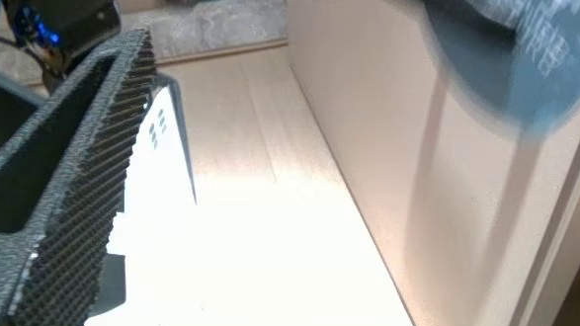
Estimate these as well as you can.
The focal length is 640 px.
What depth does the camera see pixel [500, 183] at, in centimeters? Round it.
65
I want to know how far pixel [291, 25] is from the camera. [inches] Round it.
53
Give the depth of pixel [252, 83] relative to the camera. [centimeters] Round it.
144
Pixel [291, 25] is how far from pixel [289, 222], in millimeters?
429
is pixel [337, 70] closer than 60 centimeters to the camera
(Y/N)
N
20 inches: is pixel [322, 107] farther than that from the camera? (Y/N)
Y
